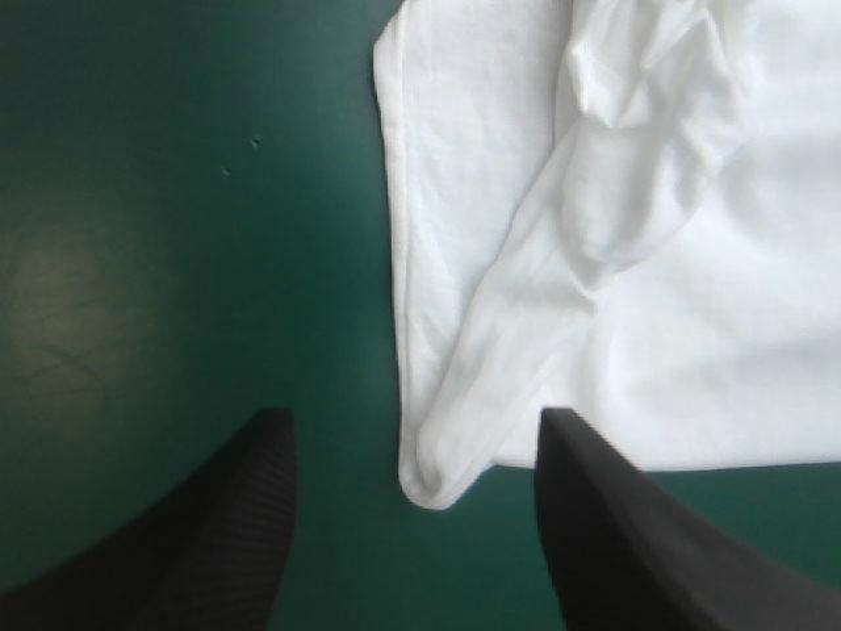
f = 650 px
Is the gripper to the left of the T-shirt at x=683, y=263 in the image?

Yes

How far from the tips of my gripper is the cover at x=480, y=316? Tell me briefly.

107 mm from the fingertips.

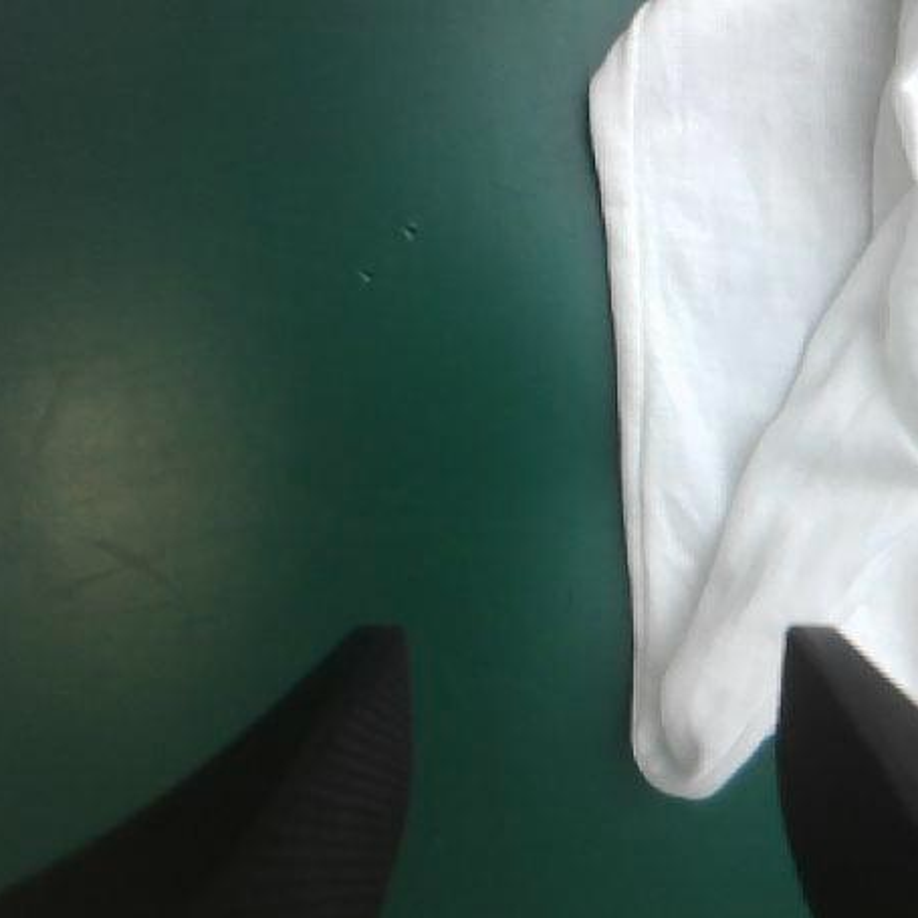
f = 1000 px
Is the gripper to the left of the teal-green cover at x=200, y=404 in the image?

No

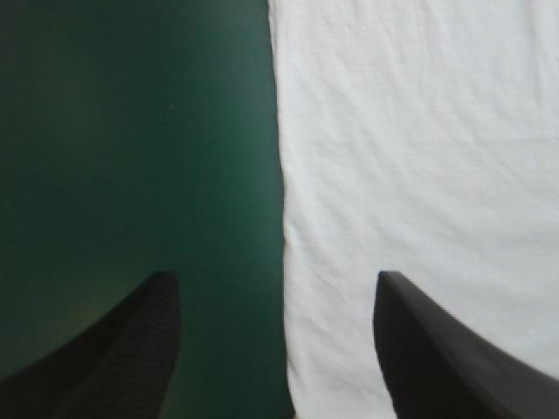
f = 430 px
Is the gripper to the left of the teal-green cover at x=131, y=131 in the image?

No

